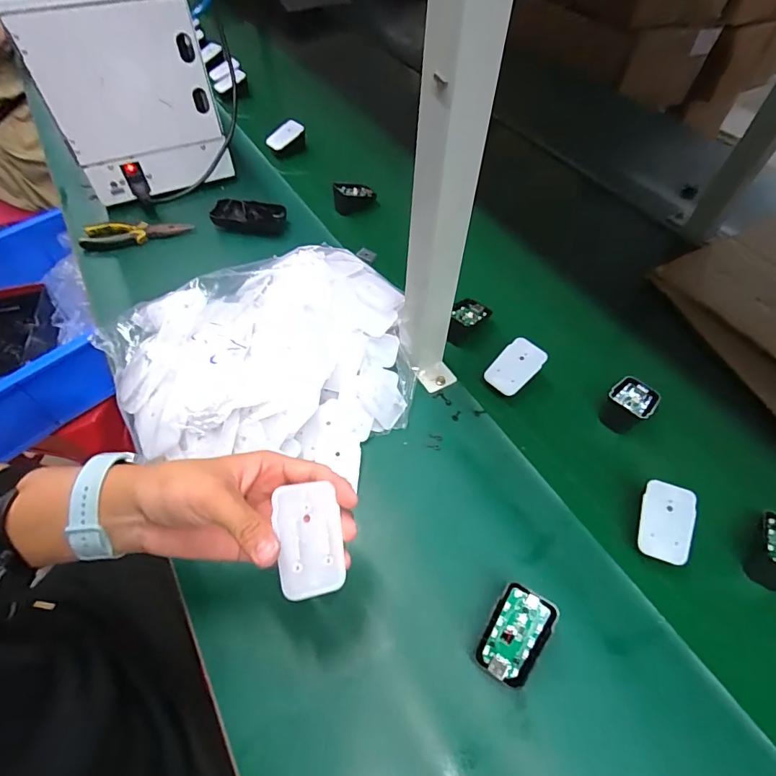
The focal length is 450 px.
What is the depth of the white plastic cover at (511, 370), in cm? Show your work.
Endpoints: (535, 344), (495, 390)
Physical size ≈ 6.9 cm
Size in pixels = √((535 − 495)² + (390 − 344)²) = 61 px
Distance from the camera = focal length × physical size ÷ size in pixels = 450 × 6.9 ÷ 61 = 50.9 cm
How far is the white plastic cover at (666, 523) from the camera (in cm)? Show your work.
Endpoints: (673, 484), (659, 561)
Physical size ≈ 7.2 cm
Size in pixels = √((673 − 659)² + (561 − 484)²) = 78 px
Distance from the camera = focal length × physical size ÷ size in pixels = 450 × 7.2 ÷ 78 = 41.5 cm
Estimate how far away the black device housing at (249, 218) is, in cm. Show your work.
Endpoints: (209, 213), (288, 222)
Physical size ≈ 12.1 cm
Size in pixels = √((288 − 209)² + (222 − 213)²) = 80 px
Distance from the camera = focal length × physical size ÷ size in pixels = 450 × 12.1 ÷ 80 = 68.1 cm
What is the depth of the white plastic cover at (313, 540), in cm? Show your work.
Endpoints: (301, 483), (317, 597)
Physical size ≈ 7.5 cm
Size in pixels = √((317 − 301)² + (597 − 483)²) = 115 px
Distance from the camera = focal length × physical size ÷ size in pixels = 450 × 7.5 ÷ 115 = 29.3 cm
